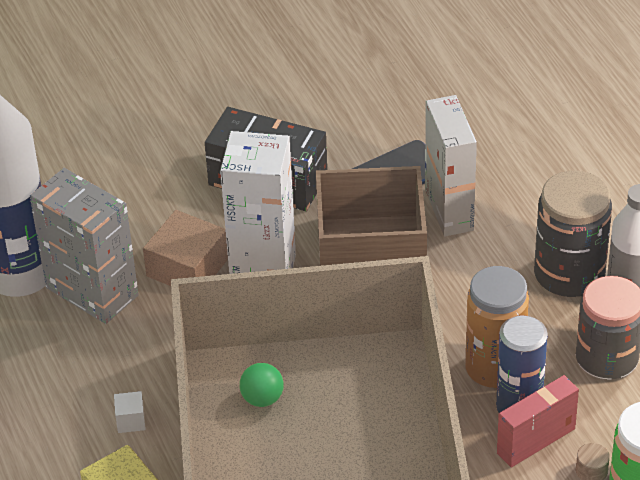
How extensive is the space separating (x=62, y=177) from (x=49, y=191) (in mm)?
27

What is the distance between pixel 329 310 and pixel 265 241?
0.114 m

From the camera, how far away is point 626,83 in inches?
111.97

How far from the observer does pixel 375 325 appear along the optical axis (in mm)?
2534

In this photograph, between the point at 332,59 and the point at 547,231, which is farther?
the point at 332,59

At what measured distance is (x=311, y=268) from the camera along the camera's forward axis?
8.070 ft

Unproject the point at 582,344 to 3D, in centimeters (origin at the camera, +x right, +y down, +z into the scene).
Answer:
(30.5, 12.1, 246.5)

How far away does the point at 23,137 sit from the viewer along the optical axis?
96.58 inches

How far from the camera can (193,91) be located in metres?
2.858

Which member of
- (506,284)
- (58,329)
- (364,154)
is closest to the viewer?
(506,284)

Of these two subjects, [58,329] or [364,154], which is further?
[364,154]

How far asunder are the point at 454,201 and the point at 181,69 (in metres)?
0.485

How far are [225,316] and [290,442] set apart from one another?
17.4 centimetres

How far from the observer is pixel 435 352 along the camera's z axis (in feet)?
7.880

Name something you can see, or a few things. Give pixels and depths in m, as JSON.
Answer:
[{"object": "cube", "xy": [129, 412], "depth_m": 2.432}, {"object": "box", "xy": [185, 249], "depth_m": 2.582}]

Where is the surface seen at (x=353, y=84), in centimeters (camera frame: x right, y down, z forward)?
(4.5, -20.9, 285.9)

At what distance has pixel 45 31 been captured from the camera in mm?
2954

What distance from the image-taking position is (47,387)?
250.3cm
